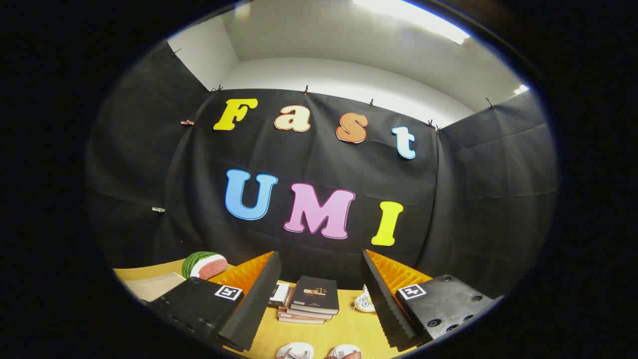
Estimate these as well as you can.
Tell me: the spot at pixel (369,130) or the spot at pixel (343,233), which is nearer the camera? the spot at pixel (343,233)
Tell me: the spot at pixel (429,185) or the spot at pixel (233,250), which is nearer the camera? the spot at pixel (233,250)
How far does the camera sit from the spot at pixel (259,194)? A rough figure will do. 87 centimeters
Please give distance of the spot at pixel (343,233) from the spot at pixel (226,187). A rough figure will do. 75 centimeters
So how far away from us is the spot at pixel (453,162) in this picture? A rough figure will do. 88 centimeters
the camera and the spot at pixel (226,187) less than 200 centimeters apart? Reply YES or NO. YES
